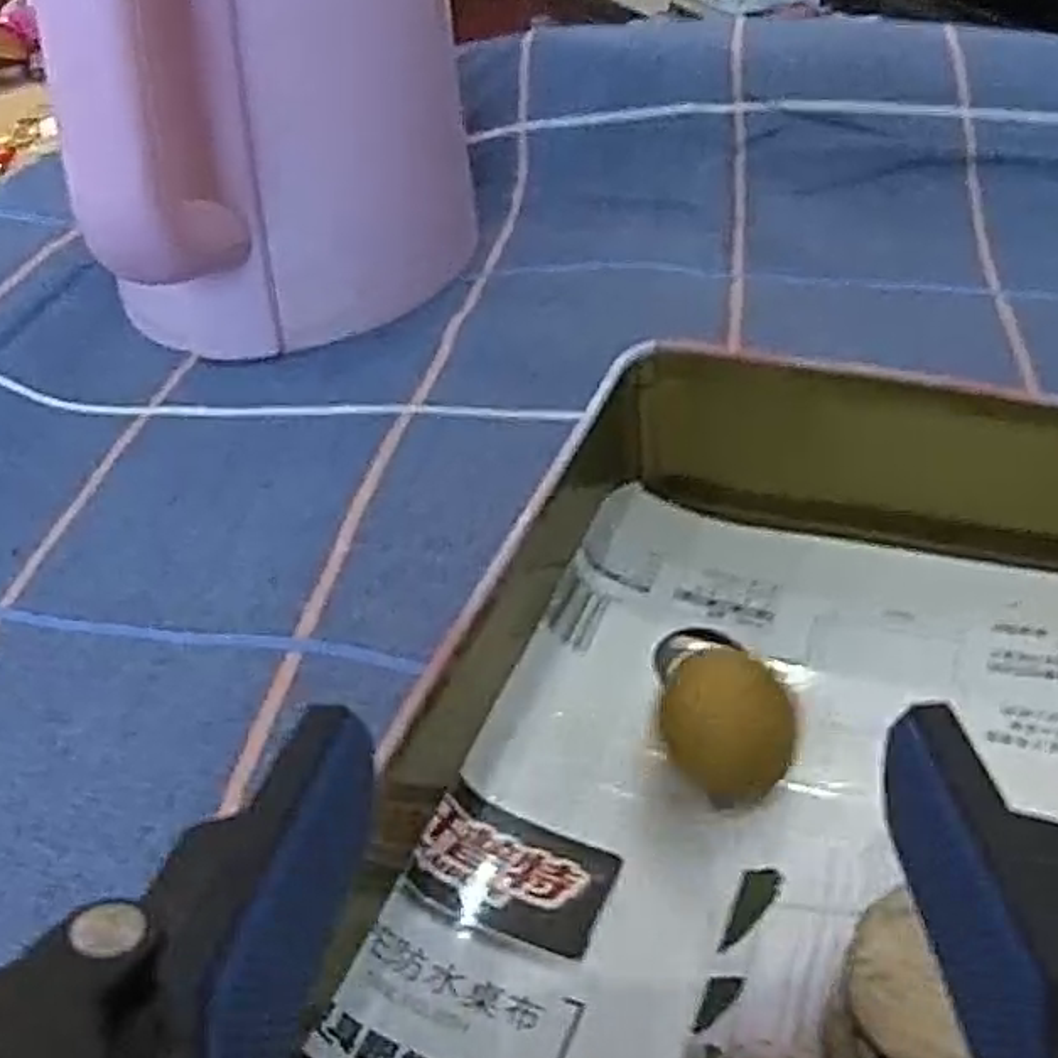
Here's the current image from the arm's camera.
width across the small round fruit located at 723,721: 2.8 centimetres
